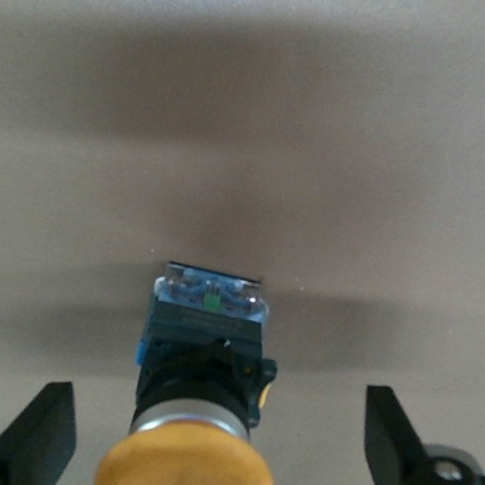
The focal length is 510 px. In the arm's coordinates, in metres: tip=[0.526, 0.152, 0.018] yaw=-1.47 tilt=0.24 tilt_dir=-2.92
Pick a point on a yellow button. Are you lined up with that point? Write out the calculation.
Yellow button: pixel (187, 481)
Where the gripper would land: (226, 355)
Error right in the picture ≈ -0.005 m
Error up in the picture ≈ 0.027 m, ignoring height (the point only appears below the landing spot because of the viewpoint)
Picture right, in the arm's axes = (cos(yaw), sin(yaw)) = (cos(-1.47), sin(-1.47)) = (0.101, -0.995)
Picture up, in the arm's axes = (-sin(yaw), cos(yaw)) = (0.995, 0.101)
Move = error right × picture right + error up × picture up = -0.005 × (0.101, -0.995) + 0.027 × (0.995, 0.101) = (0.026, 0.008) m
Goal = tip + move = (0.526, 0.152) + (0.026, 0.008) = (0.552, 0.160) m
Distance to move = √(0.026² + 0.008²) = 0.027 m
Lined up (within 0.02 m)? 0.027 ≥ 0.02, so no
